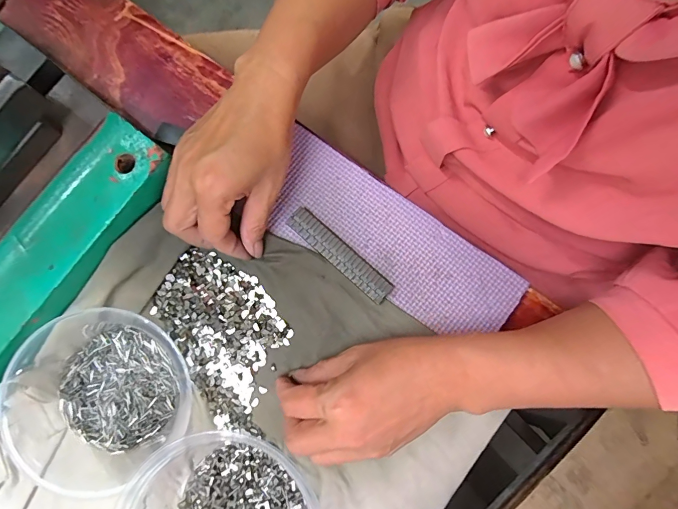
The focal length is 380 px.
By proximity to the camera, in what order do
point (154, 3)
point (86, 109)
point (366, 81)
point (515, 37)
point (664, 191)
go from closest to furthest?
point (664, 191), point (515, 37), point (86, 109), point (366, 81), point (154, 3)

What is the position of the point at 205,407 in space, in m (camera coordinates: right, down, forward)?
(-0.105, 0.121, 0.299)

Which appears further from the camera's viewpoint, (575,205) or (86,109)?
(86,109)

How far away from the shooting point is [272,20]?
267 millimetres

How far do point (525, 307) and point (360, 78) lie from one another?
30.0 cm

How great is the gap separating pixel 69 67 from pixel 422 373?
1.334 ft

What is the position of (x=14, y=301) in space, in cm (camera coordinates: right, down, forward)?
(-22.7, 3.3, 26.6)

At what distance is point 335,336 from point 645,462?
224mm

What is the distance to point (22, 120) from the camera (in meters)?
0.24

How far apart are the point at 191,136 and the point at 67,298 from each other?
156 millimetres

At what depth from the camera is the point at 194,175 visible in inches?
9.54

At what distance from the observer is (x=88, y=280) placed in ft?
0.95

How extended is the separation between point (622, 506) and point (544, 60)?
0.29 m

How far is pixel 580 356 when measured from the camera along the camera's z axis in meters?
0.22

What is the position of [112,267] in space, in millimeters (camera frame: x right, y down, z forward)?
(-171, 10, 287)

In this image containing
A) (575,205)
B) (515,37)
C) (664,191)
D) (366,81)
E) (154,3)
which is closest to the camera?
(664,191)

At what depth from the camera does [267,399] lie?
291 millimetres

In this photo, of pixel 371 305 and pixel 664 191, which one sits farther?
pixel 371 305

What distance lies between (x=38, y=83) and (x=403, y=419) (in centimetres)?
34.3

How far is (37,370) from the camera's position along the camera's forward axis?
0.28m

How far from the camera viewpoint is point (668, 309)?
0.722ft

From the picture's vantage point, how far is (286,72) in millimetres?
255

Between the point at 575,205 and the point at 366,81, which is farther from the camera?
the point at 366,81
